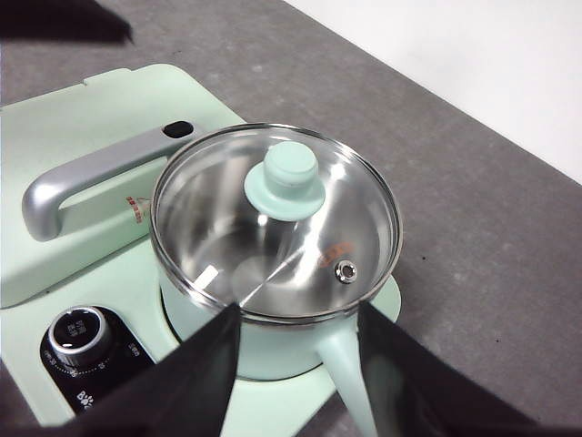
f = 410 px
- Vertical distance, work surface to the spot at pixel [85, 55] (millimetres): 0
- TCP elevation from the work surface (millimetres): 226
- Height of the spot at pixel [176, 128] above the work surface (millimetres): 127
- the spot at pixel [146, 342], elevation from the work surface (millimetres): 54
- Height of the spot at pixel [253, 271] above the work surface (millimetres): 64
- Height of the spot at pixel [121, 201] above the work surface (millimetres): 90
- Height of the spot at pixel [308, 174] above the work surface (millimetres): 181
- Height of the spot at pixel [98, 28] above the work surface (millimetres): 244
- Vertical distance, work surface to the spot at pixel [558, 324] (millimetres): 0
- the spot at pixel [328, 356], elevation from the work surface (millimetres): 110
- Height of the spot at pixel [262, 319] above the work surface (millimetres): 141
